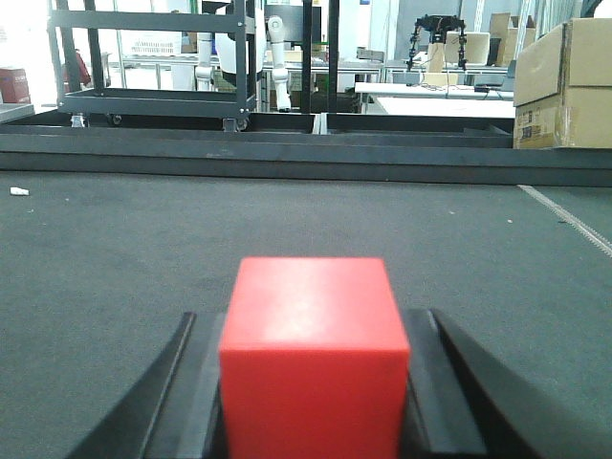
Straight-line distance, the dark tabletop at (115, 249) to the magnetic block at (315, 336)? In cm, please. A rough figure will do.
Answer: 67 cm.
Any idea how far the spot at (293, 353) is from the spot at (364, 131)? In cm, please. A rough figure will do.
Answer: 173 cm.
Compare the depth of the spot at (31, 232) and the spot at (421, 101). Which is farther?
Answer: The spot at (421, 101).
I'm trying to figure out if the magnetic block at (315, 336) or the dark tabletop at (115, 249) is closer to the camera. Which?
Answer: The magnetic block.
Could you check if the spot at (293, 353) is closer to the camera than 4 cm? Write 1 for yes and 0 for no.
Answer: 0
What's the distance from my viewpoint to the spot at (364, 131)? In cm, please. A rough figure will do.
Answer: 177 cm.
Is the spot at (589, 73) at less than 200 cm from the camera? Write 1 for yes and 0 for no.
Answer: 1
